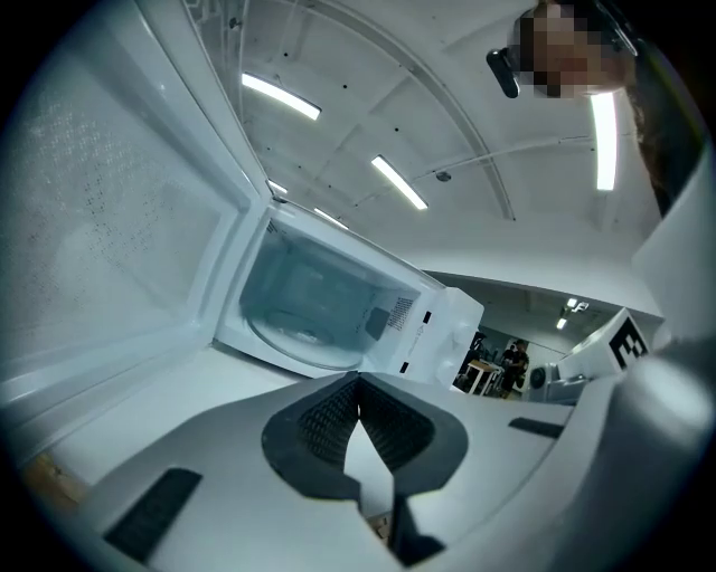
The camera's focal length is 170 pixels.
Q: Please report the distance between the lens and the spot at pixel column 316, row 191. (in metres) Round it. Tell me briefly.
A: Depth: 4.5 m.
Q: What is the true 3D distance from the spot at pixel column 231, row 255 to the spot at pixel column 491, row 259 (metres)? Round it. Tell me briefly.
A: I'd say 3.5 m.
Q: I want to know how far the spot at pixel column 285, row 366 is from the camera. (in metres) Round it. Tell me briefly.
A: Somewhere near 0.2 m.
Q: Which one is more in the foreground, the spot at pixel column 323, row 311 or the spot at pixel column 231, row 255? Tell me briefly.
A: That would be the spot at pixel column 231, row 255.
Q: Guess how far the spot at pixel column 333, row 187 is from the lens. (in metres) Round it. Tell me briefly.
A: 4.0 m or so.
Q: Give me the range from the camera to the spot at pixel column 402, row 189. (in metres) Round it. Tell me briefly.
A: Roughly 2.5 m.
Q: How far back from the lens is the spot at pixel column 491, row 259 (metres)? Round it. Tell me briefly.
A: It's about 2.6 m away.
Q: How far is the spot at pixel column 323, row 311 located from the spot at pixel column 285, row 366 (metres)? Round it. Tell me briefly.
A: Roughly 0.3 m.
